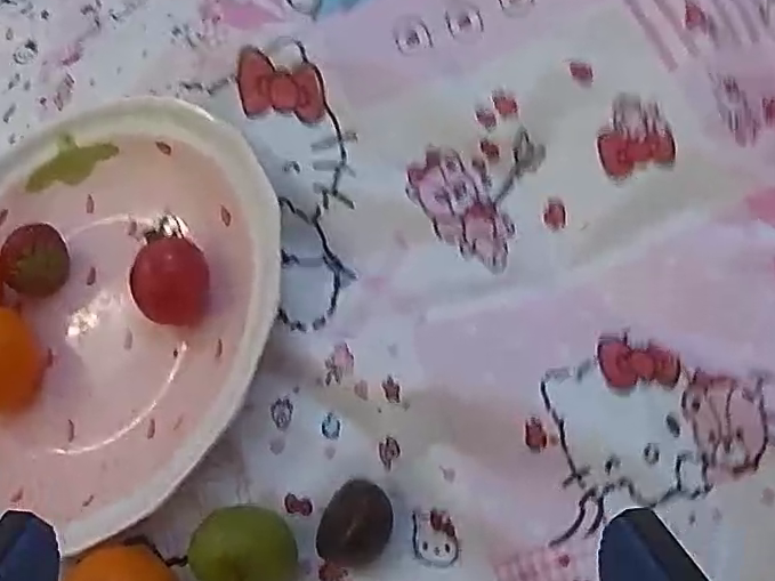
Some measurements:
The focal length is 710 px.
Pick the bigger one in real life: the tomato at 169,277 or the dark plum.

tomato

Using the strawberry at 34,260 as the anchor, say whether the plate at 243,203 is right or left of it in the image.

right

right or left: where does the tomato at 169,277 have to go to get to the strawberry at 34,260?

left

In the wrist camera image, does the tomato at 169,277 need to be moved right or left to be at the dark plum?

right

